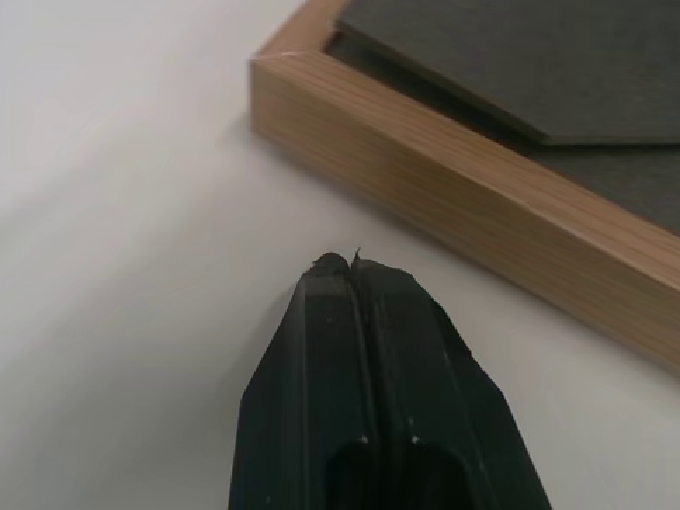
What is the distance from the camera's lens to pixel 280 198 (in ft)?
0.364

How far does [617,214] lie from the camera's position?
0.091 meters

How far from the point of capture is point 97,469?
0.084 meters

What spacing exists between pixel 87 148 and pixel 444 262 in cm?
7.5

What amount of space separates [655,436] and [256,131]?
0.304ft

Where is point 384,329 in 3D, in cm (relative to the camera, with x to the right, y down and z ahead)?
(0.5, 0.9, 6.9)

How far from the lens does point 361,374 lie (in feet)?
0.210

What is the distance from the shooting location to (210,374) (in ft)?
0.304

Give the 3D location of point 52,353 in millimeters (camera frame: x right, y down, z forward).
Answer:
(-49, 17, 91)

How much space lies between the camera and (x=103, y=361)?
0.092 metres

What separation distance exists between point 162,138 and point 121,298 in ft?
0.119

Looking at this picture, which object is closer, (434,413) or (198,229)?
(434,413)

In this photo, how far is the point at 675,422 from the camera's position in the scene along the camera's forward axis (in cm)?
10.3

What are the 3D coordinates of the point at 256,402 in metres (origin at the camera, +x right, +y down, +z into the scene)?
(-0.010, 0.017, 0.066)

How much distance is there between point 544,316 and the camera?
4.13 inches

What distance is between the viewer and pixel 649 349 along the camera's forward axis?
98 millimetres

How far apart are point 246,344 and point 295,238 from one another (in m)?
0.023

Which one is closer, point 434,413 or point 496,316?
point 434,413

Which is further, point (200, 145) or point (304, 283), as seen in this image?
point (200, 145)

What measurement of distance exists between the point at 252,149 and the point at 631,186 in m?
0.071

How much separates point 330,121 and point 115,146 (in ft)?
0.155
